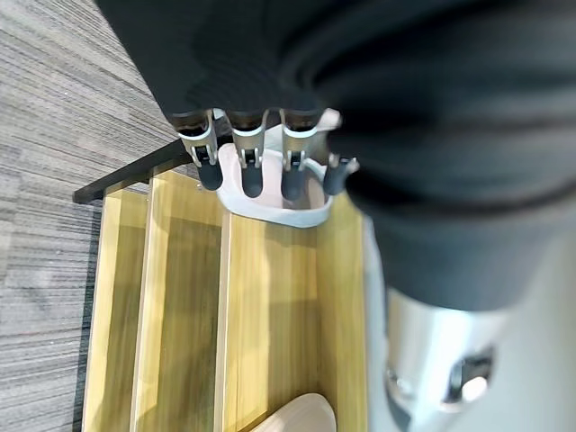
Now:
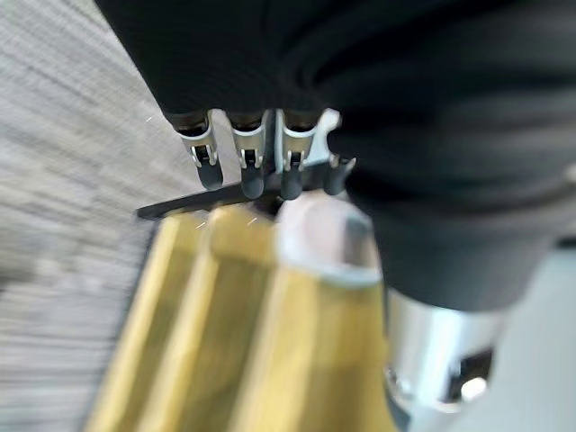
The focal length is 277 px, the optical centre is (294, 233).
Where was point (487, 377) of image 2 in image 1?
on the gripper
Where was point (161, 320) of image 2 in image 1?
[123, 302]
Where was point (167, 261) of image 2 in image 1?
[117, 242]
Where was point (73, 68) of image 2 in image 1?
out of view
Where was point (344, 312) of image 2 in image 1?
[298, 256]
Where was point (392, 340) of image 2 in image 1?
on the gripper
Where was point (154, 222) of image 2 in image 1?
[94, 206]
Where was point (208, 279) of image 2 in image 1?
[160, 249]
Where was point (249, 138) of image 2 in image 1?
on the gripper
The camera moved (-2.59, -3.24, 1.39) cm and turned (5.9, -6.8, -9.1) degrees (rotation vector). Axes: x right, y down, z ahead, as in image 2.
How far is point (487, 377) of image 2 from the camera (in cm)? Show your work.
In image 1: it moves with the camera, so can't triangulate
Estimated depth ≈ 8.9 cm
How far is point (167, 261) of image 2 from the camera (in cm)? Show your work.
In image 1: (117, 242)
Lens distortion: small
Without the rotation = (117, 242) rotated by (-5.9, 6.8, 9.1) degrees = (158, 245)
Parallax in y = 245 − 261 = -16 px
Pixels from centre = 245 − 233 = 12 px
Depth = (focal length × move down − pixels from centre × move ahead) / parallax = (277 × (-3.24) − 12 × 1.39) / (-16) = (-897.48 − 16.68) / (-16) = -914.16 / (-16) = 57.1 cm
